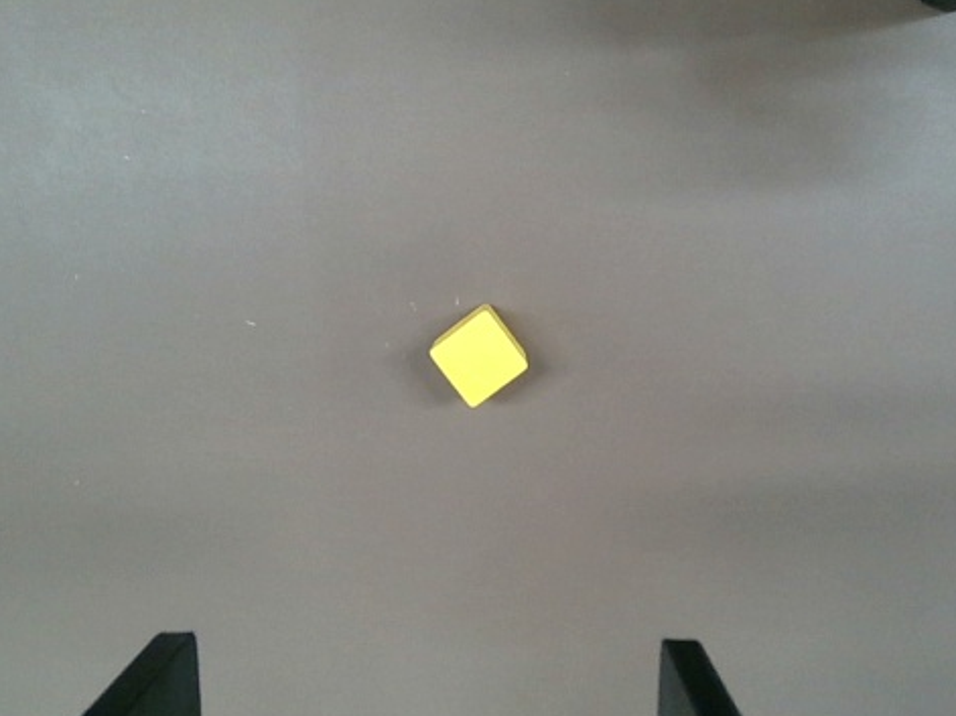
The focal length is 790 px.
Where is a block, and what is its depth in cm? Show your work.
Location: (475, 353)
Edge pixels: (455, 324), (503, 387)
Size in the image = √((503 - 455)² + (387 - 324)²) = 79 px
Actual size ≈ 5.3 cm
Depth = focal length · actual size / size in the image = 790 · 5.3 / 79 = 53.0 cm
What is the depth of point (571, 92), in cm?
54.4
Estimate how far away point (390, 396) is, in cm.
58.7
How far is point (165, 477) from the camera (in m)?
0.602
